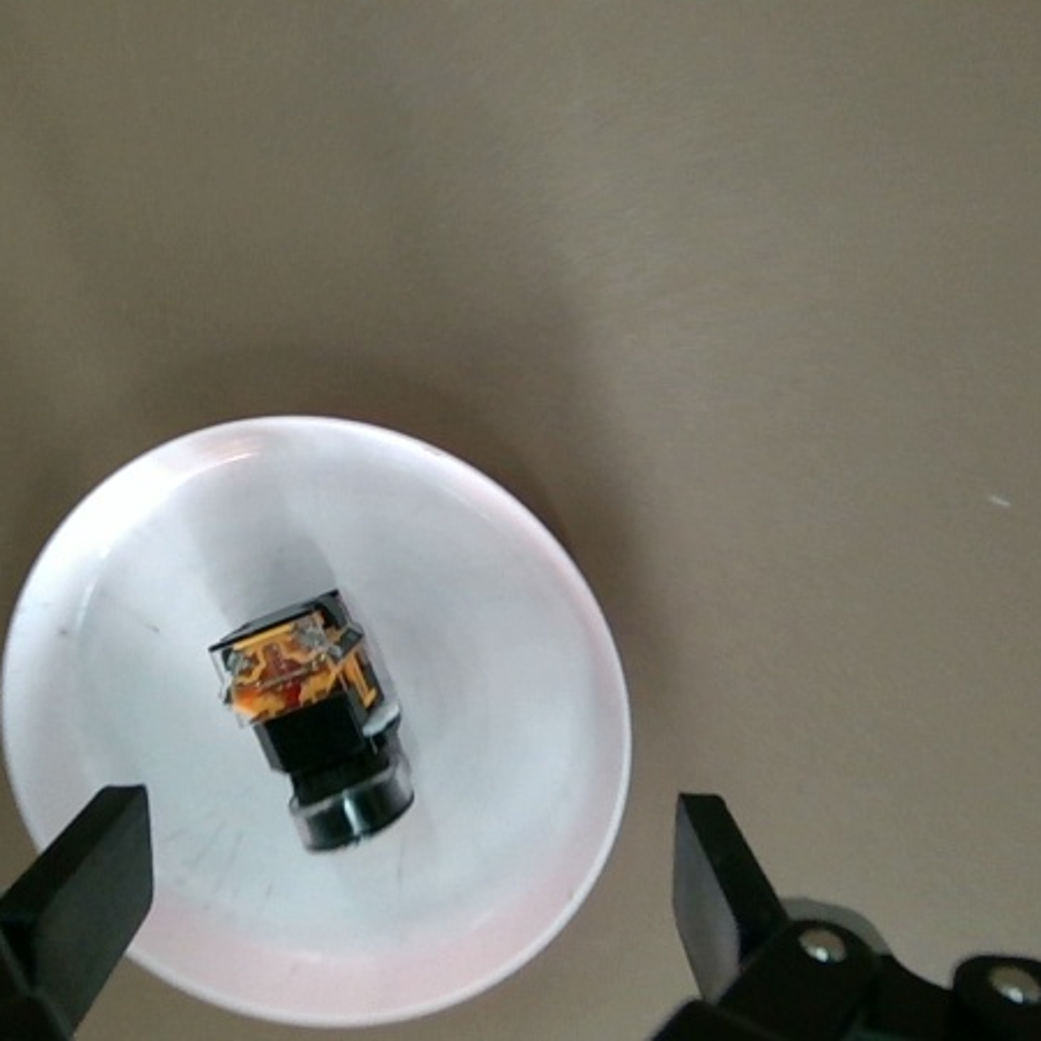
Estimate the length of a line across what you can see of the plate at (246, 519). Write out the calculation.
Real span ≈ 18.4 cm
Edges: (115, 475), (524, 962)
Apparent span = √((524 − 115)² + (962 − 475)²) = 636 px
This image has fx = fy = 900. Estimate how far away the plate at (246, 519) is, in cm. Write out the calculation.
Depth = focal length × real span / apparent span = 900 × 18.4 / 636 = 26.0 cm
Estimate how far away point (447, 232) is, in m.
0.250
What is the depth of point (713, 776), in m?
0.269
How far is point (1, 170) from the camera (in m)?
0.256
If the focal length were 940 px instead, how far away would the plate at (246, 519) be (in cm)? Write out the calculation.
Depth = focal length × real span / apparent span = 940 × 18.4 / 636 = 27.2 cm
